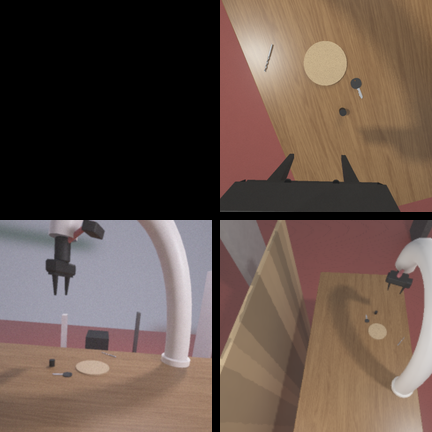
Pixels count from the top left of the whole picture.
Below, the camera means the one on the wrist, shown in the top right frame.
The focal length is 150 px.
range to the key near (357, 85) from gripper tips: 21.5 cm
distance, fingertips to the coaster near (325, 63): 22.0 cm
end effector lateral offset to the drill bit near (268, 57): Left: 11.7 cm
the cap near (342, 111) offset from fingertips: Right: 4.2 cm; up: 0.7 cm; forward: 17.5 cm
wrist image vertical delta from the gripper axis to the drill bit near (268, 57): Up: 12.5 cm
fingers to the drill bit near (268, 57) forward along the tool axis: 19.0 cm
